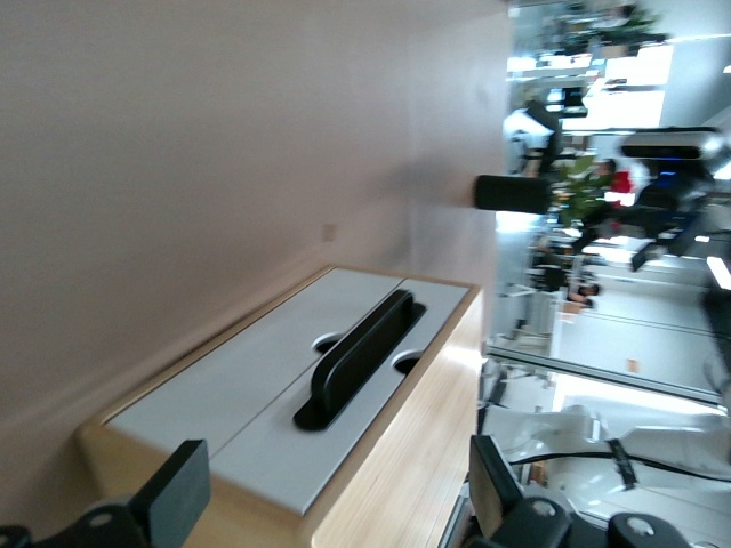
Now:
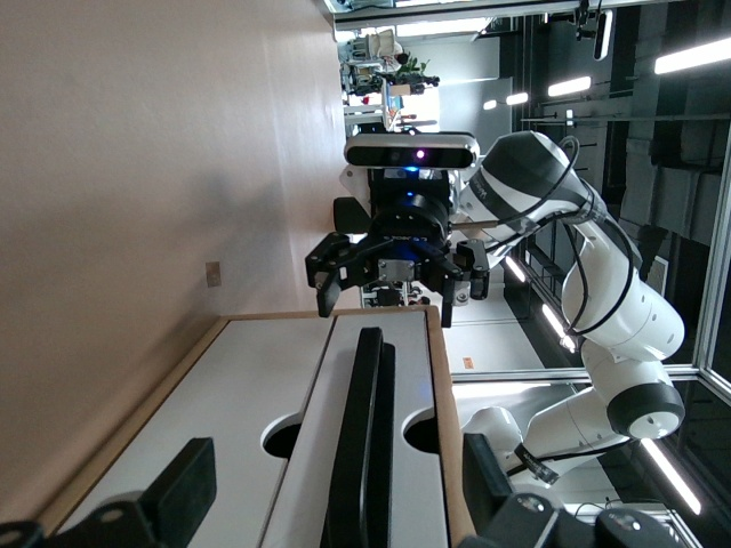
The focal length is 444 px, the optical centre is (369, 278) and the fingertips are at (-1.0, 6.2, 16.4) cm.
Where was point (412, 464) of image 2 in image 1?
[386, 377]
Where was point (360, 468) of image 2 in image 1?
[337, 361]
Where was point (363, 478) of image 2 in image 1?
[335, 365]
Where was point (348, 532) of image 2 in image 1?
[317, 389]
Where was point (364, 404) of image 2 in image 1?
[364, 330]
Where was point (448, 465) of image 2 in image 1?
[405, 383]
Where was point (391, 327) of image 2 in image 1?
[434, 294]
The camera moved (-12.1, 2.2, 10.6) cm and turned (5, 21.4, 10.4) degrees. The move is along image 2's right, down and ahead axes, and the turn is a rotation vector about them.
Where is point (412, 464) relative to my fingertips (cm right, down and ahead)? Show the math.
In image 1: (386, 377)
Lens distortion: small
Corrected for the turn = (386, 377) rotated by (-5, -21.4, -10.4) degrees = (237, 436)
Parallax in x = 237 − 412 = -175 px
Pixels from centre = 237 − 369 = -132 px
Depth = (focal length × move right − pixels from centre × move ahead) / parallax = (444 × (-12.1) − (-132) × 10.6) / (-175) = (-5372.4 − (-1399.2)) / (-175) = -3973.2 / (-175) = 22.7 cm
Right of the camera = (x − centre x) × depth / focal length = (412 − 369) × 22.7 / 444 = 2.2 cm
Down from the camera = (y − centre y) × depth / focal length = (464 − 278) × 22.7 / 444 = 9.5 cm
Offset = (right, down, depth) − fingertips = (2.2, 9.5, 22.7) − (-1.0, 6.2, 16.4) = (3.2, 3.3, 6.3) cm
Between the fingers? no
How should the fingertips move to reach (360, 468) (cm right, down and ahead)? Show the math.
In image 1: (337, 361)
Lens distortion: small
Corrected for the turn = (337, 361) rotated by (-5, -21.4, -10.4) degrees = (177, 434)
Parallax in x = 177 − 360 = -183 px
Pixels from centre = 177 − 369 = -192 px
Depth = (focal length × move right − pixels from centre × move ahead) / parallax = (444 × (-12.1) − (-192) × 10.6) / (-183) = (-5372.4 − (-2035.2)) / (-183) = -3337.2 / (-183) = 18.2 cm
Right of the camera = (x − centre x) × depth / focal length = (360 − 369) × 18.2 / 444 = -0.4 cm
Down from the camera = (y − centre y) × depth / focal length = (468 − 278) × 18.2 / 444 = 7.8 cm
Offset = (right, down, depth) − fingertips = (-0.4, 7.8, 18.2) − (-1.0, 6.2, 16.4) = (0.6, 1.6, 1.8) cm
Between the fingers? no
